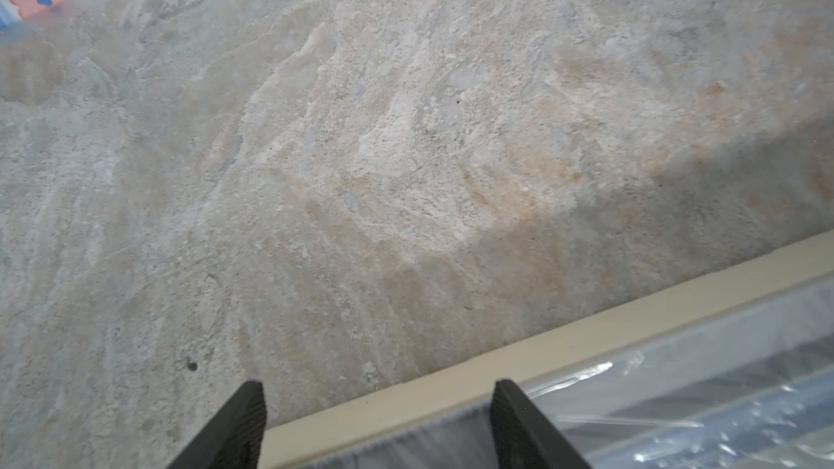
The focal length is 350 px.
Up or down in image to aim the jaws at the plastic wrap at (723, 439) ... down
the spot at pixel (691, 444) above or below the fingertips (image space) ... below
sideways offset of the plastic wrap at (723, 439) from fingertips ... 14.0 centimetres to the right
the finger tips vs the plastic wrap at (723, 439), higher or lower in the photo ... higher
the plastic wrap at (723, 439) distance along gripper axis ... 2.1 centimetres
